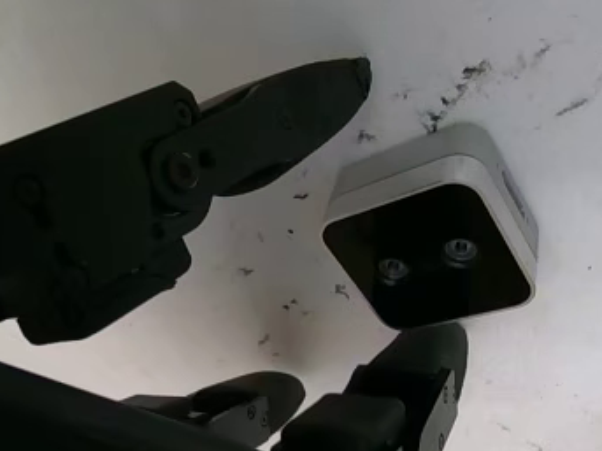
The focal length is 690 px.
> Give me the range from the camera to the spot at (299, 306).
The distance from the camera to the spot at (299, 306) is 23.0 centimetres.
> Distance of the spot at (37, 99) from the lens?
The scene depth at the spot at (37, 99) is 19.9 centimetres.
> Tell me how far it is between the spot at (299, 306) and the spot at (301, 4).
The distance of the spot at (299, 306) from the spot at (301, 4) is about 10.3 centimetres.
> Need depth of the spot at (295, 37) from the camera.
Looking through the camera, the spot at (295, 37) is about 16.7 centimetres away.
> Looking at this photo, what's the depth of the spot at (301, 4)?
From the viewpoint of this photo, the spot at (301, 4) is 16.2 centimetres away.
> camera to the spot at (569, 262) distance pls
The spot at (569, 262) lies at roughly 18.3 centimetres from the camera.
> From this vantage point, how far off is the spot at (544, 229)?
The spot at (544, 229) appears at a camera distance of 17.9 centimetres.
> Estimate how far from the lens the spot at (420, 165) is.
The spot at (420, 165) sits 16.7 centimetres from the camera.
